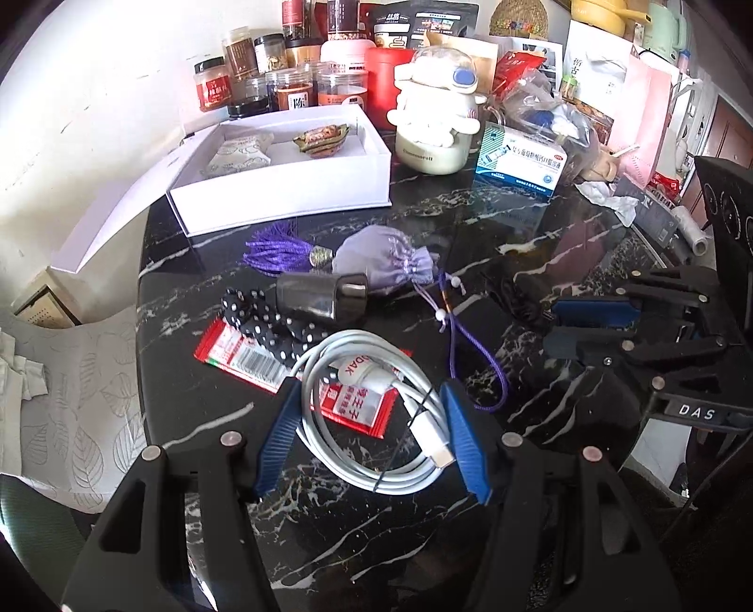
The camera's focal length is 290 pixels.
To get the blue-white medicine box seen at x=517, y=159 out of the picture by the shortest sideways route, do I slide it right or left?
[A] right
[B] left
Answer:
[A]
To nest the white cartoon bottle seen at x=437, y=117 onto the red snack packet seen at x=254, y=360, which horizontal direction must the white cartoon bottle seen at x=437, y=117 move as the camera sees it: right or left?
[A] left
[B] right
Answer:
[A]
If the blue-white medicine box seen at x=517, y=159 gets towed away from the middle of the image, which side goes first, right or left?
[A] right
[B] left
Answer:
[A]
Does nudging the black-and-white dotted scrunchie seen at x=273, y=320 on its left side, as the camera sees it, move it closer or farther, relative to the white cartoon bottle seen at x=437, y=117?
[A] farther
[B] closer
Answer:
[B]
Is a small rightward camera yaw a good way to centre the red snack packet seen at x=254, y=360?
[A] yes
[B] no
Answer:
[B]
